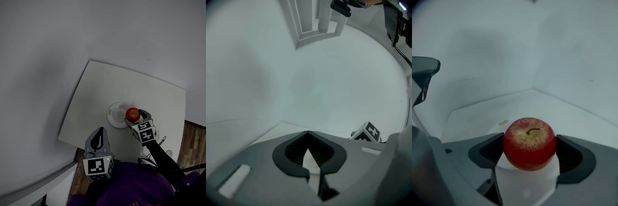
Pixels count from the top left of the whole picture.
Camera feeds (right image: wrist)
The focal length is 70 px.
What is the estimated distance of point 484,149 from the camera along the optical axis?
0.05m

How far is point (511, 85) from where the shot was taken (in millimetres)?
474

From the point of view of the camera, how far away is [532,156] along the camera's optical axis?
0.05m

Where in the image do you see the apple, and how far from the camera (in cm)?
[529, 143], 5.9 cm

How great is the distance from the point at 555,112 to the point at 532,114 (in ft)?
0.32

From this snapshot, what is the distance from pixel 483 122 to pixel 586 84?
1.534 ft

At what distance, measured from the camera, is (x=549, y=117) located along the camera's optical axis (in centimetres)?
22.9

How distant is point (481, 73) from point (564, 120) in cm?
47.9

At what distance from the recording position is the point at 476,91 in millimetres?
390

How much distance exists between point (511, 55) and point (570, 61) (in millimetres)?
351

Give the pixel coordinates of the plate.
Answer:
(503, 162)

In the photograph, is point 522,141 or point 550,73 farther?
point 550,73

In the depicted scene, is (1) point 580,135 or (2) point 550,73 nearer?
(1) point 580,135

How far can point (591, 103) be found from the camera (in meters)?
0.18

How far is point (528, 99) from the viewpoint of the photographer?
38.1 cm

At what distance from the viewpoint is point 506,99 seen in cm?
40.2

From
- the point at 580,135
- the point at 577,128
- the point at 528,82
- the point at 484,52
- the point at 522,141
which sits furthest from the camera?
the point at 528,82

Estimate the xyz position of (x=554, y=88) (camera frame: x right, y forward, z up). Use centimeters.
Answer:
(24.1, 35.5, 9.3)

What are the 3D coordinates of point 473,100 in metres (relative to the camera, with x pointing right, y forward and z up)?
(-0.264, 0.404, 0.012)
